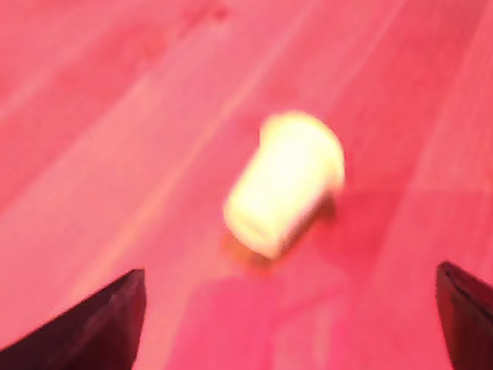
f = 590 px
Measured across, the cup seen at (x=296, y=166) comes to 3.0 centimeters.
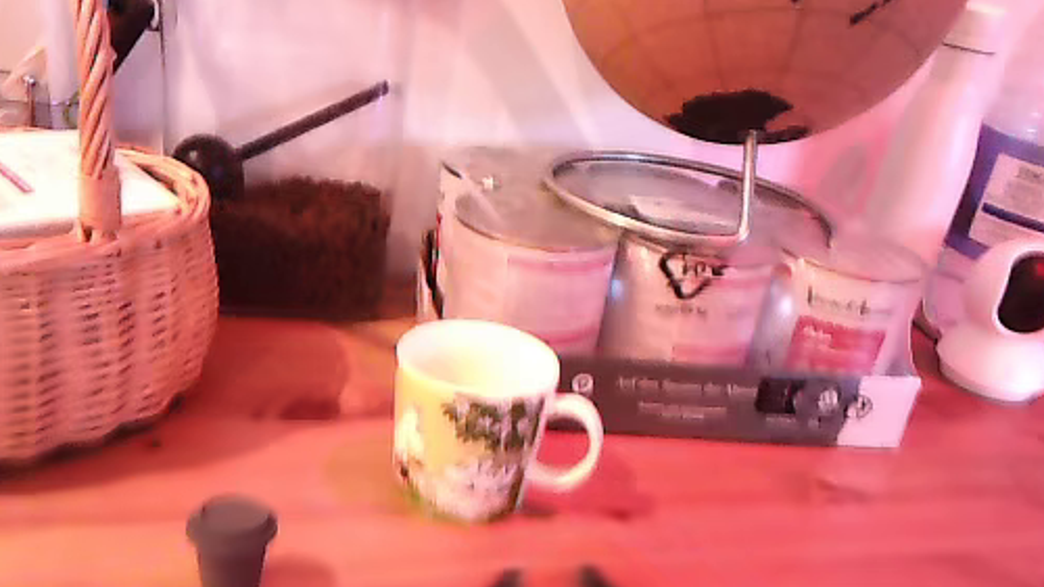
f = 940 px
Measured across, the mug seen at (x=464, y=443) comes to 10.1 centimeters.
